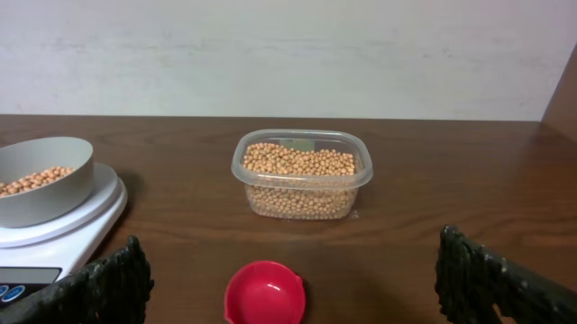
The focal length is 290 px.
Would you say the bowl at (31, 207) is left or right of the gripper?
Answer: left
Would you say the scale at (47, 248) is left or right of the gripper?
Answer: left
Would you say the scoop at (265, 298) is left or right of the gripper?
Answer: left
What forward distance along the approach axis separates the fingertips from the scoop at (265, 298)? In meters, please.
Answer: about 0.11 m
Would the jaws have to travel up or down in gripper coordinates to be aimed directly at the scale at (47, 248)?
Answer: down
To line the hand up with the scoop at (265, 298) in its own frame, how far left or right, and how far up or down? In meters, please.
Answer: left: 0.02 m; down: 0.14 m
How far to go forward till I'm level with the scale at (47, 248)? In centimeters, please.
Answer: about 15 cm
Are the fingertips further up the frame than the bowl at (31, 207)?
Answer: no
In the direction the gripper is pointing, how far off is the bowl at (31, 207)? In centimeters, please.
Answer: about 15 cm
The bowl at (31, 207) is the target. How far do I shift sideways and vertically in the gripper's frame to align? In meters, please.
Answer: left: 0.24 m; down: 0.08 m
